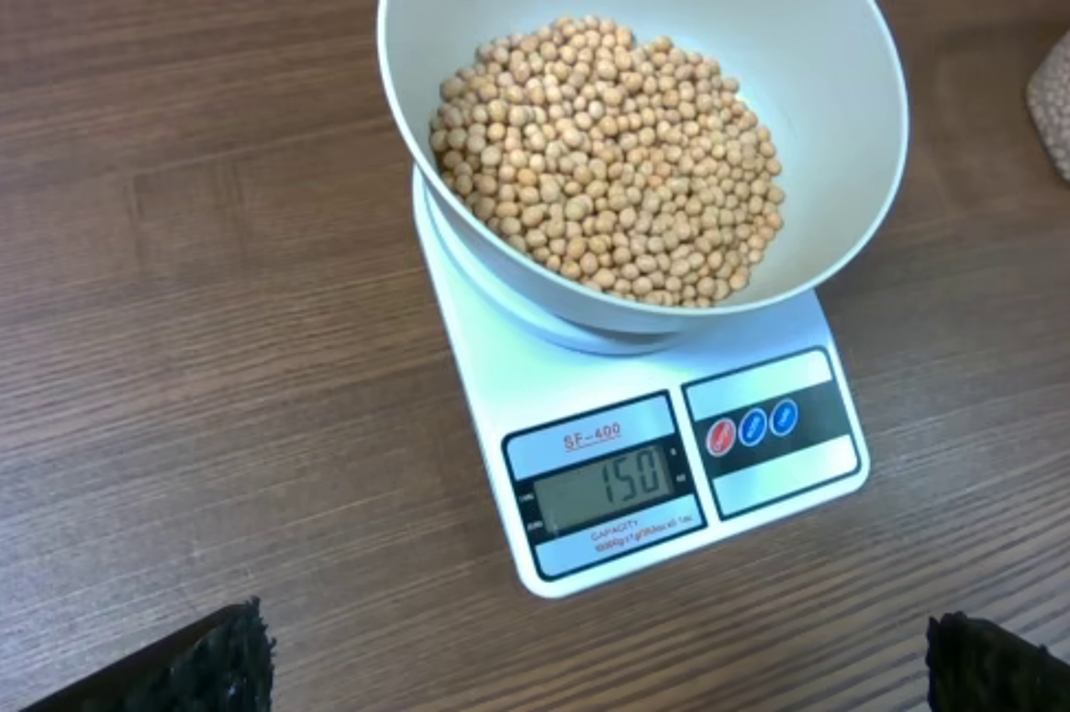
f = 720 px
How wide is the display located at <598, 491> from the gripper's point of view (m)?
0.020
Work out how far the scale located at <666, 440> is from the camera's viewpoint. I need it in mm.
275
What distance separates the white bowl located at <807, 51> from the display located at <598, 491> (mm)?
181
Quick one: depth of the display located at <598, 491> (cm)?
26.6
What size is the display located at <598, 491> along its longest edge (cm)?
5.0
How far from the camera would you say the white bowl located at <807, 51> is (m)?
0.263
